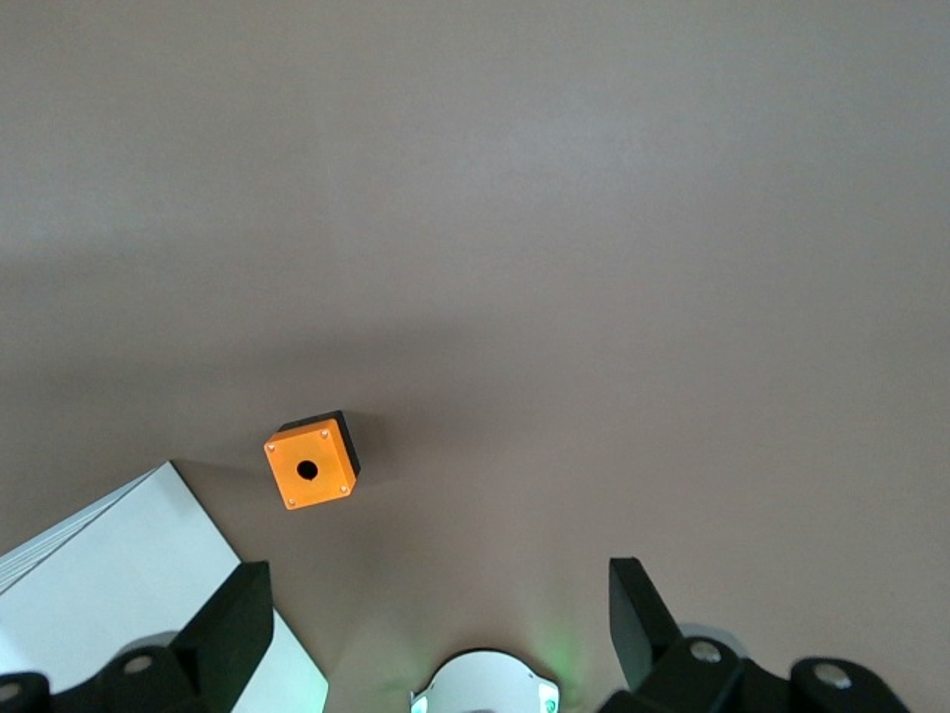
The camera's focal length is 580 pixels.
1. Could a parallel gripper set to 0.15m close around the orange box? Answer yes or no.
yes
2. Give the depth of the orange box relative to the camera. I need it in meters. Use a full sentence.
From the viewpoint of this photo, the orange box is 0.596m away.
